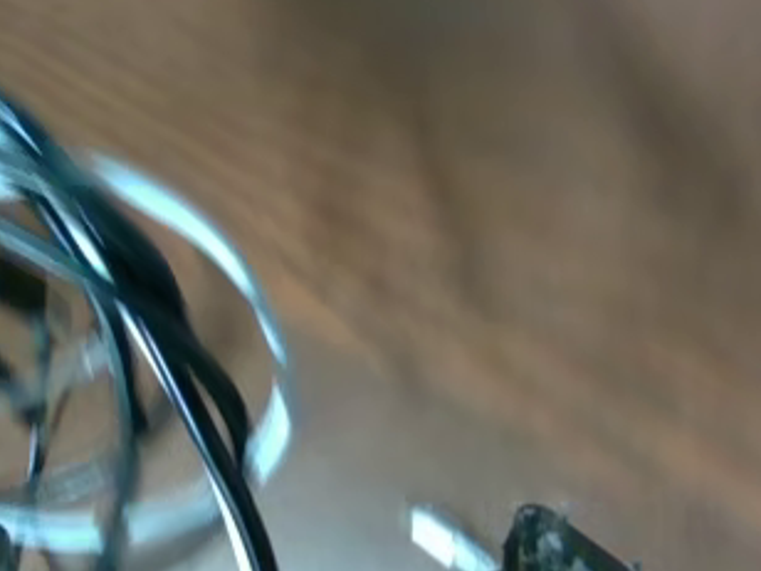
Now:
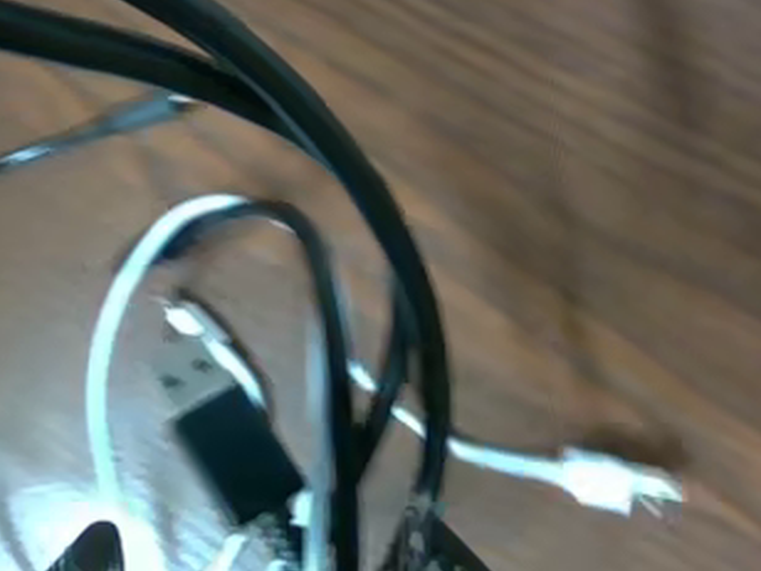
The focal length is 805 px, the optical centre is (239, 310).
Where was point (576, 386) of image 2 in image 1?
[522, 404]
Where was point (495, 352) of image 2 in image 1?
[457, 380]
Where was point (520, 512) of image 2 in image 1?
[481, 508]
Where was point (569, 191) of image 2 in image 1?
[510, 254]
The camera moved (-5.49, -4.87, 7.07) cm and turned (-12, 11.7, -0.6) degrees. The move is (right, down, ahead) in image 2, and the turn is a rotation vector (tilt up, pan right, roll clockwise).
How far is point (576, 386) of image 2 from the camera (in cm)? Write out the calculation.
Match in image 1: (522, 404)
Lens distortion: small
With the camera's turn undone = (522, 404) rotated by (12, -11.7, 0.6) degrees = (346, 236)
Parallax in x = 346 - 576 = -230 px
Pixels from centre = 346 - 239 = 107 px
Depth = (focal length × move right - pixels from centre × move ahead) / parallax = (805 × (-5.49) - 107 × 7.07) / (-230) = (-4419.45 - 756.49) / (-230) = -5175.94 / (-230) = 22.5 cm
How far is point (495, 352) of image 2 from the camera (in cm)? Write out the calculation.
Match in image 1: (457, 380)
Lens distortion: small
With the camera's turn undone = (457, 380) rotated by (12, -11.7, 0.6) degrees = (288, 212)
Parallax in x = 288 - 495 = -207 px
Pixels from centre = 288 - 239 = 49 px
Depth = (focal length × move right - pixels from centre × move ahead) / parallax = (805 × (-5.49) - 49 × 7.07) / (-207) = (-4419.45 - 346.43) / (-207) = -4765.88 / (-207) = 23.0 cm
